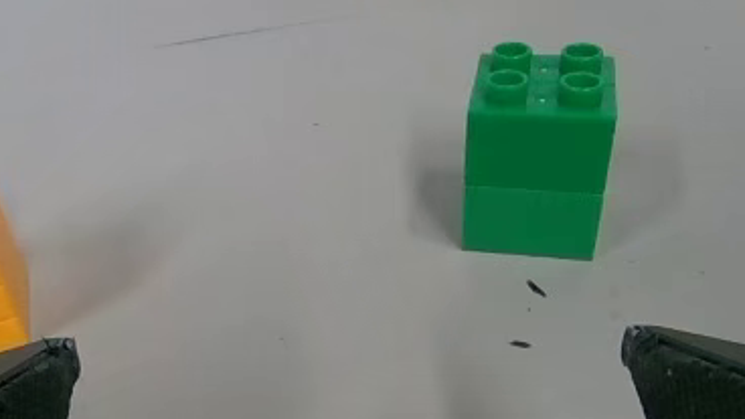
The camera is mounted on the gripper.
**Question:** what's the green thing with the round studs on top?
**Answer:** it's a stack of toy building bricks.

**Question:** Need the green cube at (539,148)'s length. Use inches. Answer in a sentence.
**Answer:** I'd guess 1.8 inches.

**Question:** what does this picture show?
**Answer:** it shows green toy building bricks stacked on a pale surface, with dark gripper fingers at the bottom corners and part of something orange at the left edge.

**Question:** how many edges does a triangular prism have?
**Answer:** nine edges

**Question:** The green cube at (539,148): how wide in inches? Answer in a sentence.
**Answer:** That'd be about 1.2 inches.

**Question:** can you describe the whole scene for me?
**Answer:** a stack of two green toy bricks sits on a whitish surface that has a few dark marks and specks on it. part of an orange object pokes in at the left edge. the dark tips of a gripper show in the two bottom corners.

